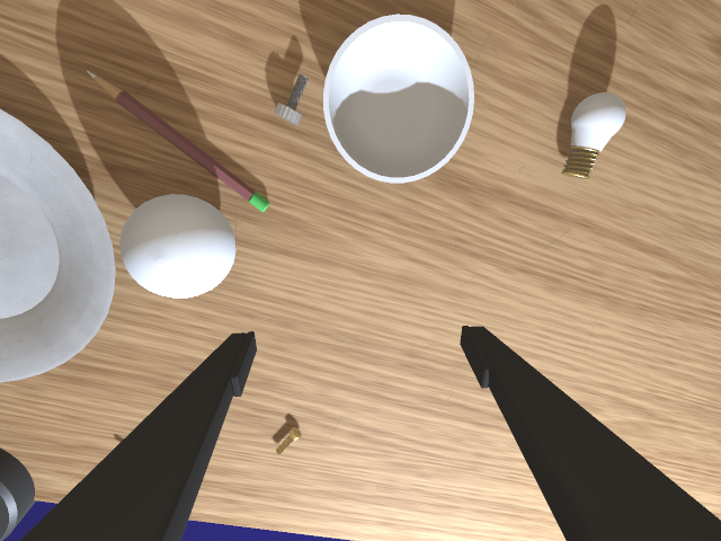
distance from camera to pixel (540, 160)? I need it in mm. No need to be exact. The camera is 237 millimetres from pixel (540, 160).
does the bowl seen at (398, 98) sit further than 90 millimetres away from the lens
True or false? true
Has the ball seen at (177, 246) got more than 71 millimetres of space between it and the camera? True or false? true
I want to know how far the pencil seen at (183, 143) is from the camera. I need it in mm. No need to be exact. Looks like 203 millimetres.
